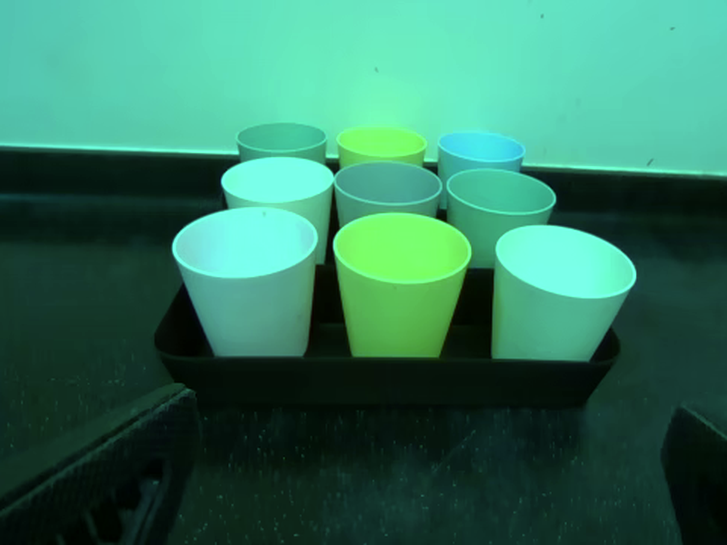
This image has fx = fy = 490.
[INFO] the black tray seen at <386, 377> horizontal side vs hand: Left
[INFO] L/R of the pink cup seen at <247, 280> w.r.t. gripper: Left
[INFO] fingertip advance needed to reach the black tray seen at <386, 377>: 144 millimetres
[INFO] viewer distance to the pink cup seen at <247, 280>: 236 millimetres
